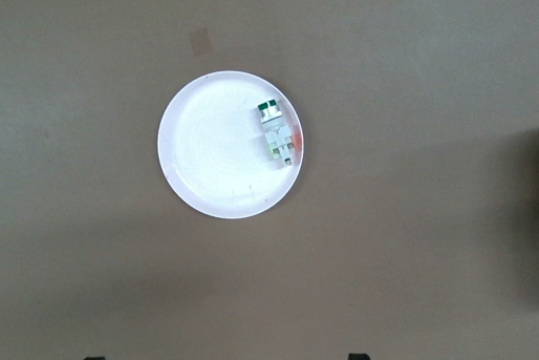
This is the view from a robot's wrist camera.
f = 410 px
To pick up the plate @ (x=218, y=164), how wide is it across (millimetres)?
My estimate is 186 millimetres.
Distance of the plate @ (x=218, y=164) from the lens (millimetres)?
Around 535 millimetres.
